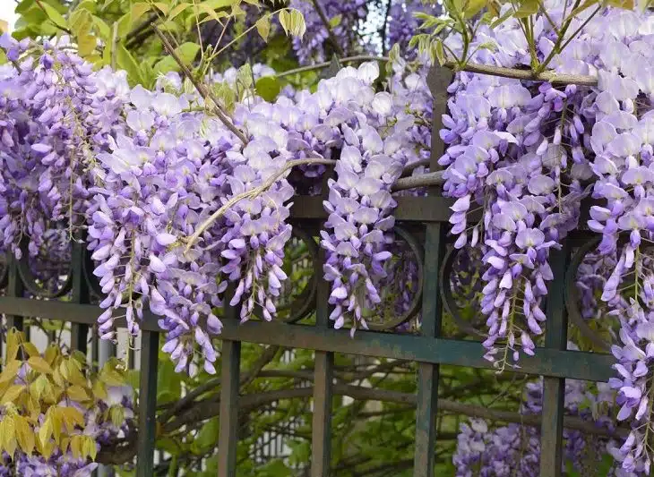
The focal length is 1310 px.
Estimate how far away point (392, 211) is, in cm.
149.8
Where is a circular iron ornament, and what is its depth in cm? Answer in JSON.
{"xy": [574, 295], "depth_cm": 141.0}
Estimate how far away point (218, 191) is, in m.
1.49
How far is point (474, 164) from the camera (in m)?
1.37
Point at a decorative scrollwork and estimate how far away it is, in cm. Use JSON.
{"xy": [417, 296], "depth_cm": 148.7}
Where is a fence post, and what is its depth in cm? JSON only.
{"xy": [147, 404], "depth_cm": 174.5}
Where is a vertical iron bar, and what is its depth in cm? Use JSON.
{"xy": [555, 384], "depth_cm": 144.2}
